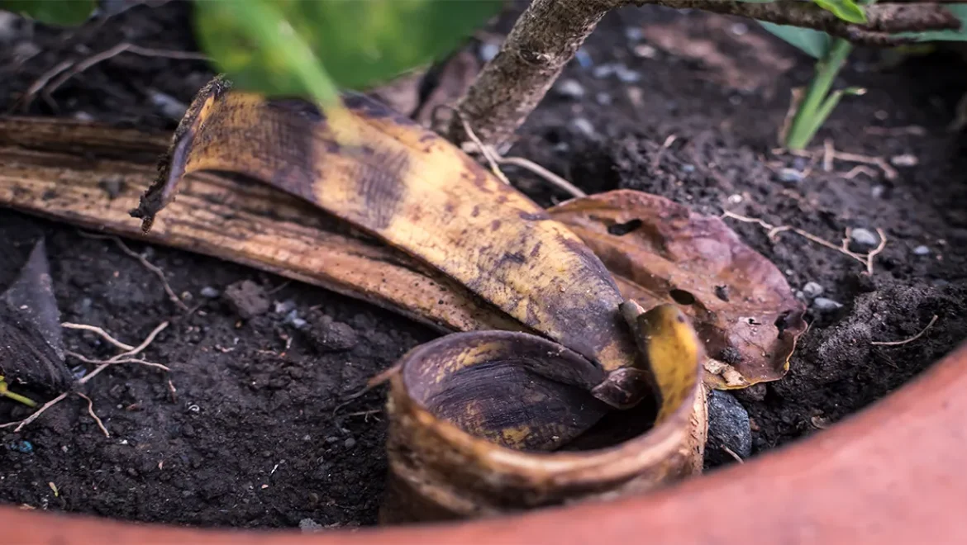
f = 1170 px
**Question:** Tell me the distance from the viewpoint to the rotting banana peel @ [419, 214].
**Answer:** I'd say 29.7 cm.

**Question:** How far is the gray stone @ [727, 430] from the spot at pixel [635, 177]?
**Answer:** Roughly 9.0 cm.

**Question:** Depth order question: does the gray stone @ [727, 430] come after the spot at pixel [927, 211] going away from the camera? (yes/no)
**Answer:** no

**Question:** How much distance separates the camera from the thin root @ [89, 63]?
**Answer:** Roughly 37.0 cm.

**Question:** Depth ordering question: the spot at pixel [635, 177] in front of the spot at pixel [877, 121] relative to the camera? (yes/no)
**Answer:** yes

**Question:** How far away from the viewer does the dry brown leaf @ [695, 279] sit?
**Answer:** Looks like 30.4 cm.

